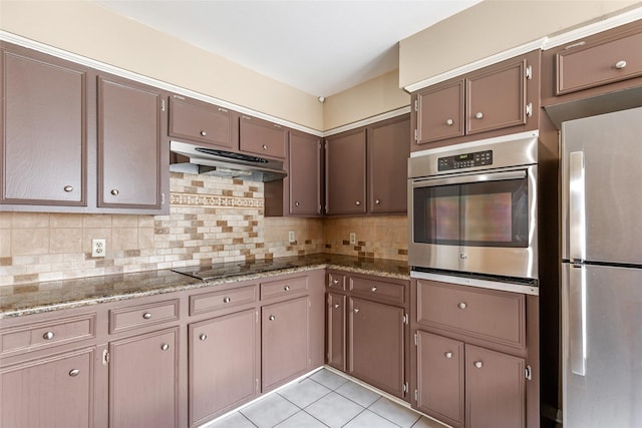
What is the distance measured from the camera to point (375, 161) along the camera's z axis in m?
2.60

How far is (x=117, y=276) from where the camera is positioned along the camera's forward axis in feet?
6.43

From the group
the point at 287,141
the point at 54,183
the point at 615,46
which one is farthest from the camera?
the point at 287,141

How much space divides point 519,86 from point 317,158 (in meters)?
1.80

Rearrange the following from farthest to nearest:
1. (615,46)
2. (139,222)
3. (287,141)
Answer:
(287,141)
(139,222)
(615,46)

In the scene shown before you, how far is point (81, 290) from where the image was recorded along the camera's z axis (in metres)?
1.58

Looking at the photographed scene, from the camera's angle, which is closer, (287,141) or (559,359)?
(559,359)

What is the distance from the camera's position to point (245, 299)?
2.06 metres

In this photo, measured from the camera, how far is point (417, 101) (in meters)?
2.00

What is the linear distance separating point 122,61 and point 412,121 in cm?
191

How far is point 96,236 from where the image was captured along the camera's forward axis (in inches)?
76.5

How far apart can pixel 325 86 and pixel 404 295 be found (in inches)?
80.8

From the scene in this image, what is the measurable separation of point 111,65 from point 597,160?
2611 millimetres

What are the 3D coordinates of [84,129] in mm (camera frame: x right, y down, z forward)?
(-1361, -486, 1688)

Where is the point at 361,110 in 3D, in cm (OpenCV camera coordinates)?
(38, -97, 276)

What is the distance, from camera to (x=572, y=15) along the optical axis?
146 cm

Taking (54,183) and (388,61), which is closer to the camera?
(54,183)

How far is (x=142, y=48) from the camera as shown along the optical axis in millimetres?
1921

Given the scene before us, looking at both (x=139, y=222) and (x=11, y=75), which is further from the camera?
(x=139, y=222)

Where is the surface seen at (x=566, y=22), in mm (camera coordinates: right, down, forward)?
(1229, -960, 1469)

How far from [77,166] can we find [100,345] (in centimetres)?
99

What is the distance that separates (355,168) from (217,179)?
1254mm

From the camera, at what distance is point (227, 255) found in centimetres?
261
